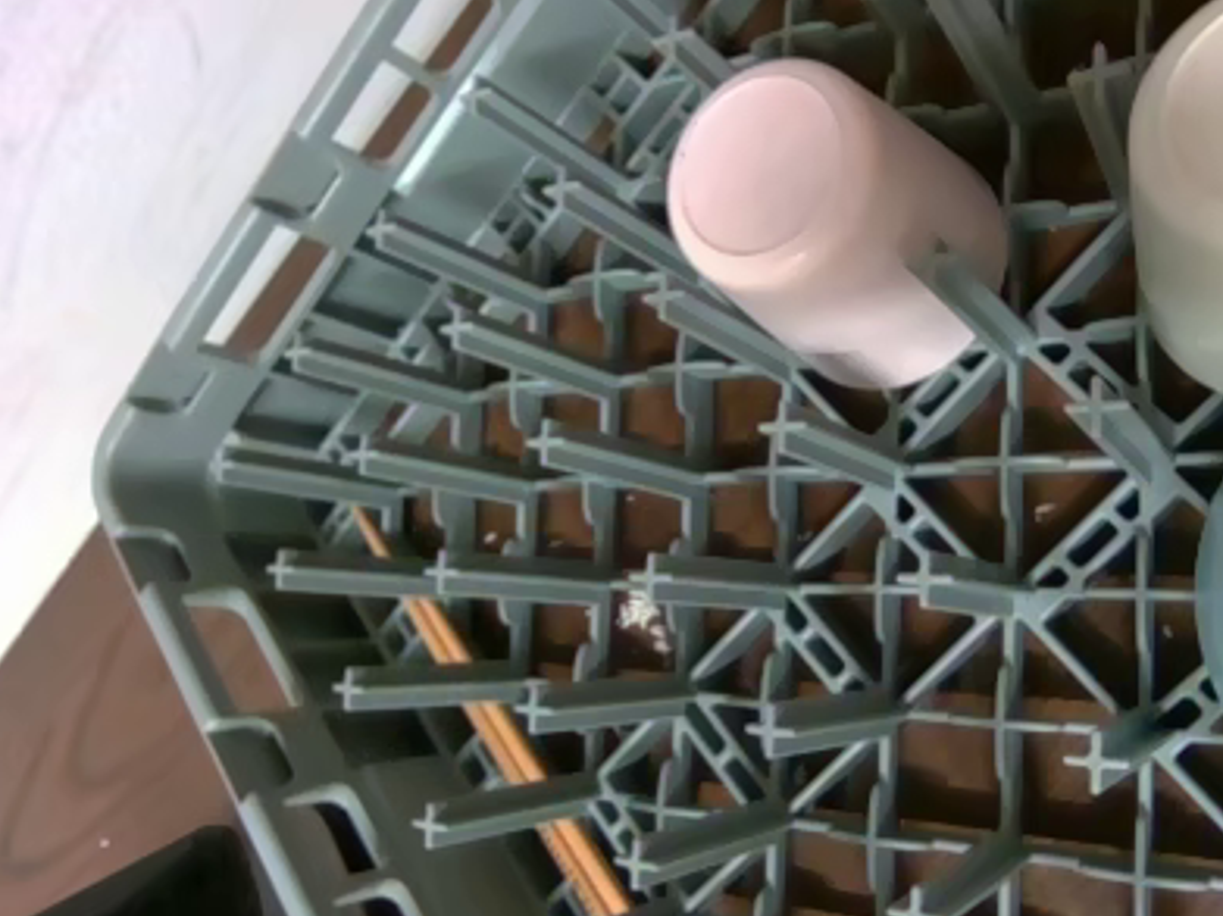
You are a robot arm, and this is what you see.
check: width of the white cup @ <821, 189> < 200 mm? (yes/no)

Yes

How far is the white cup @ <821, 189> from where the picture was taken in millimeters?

About 235 mm

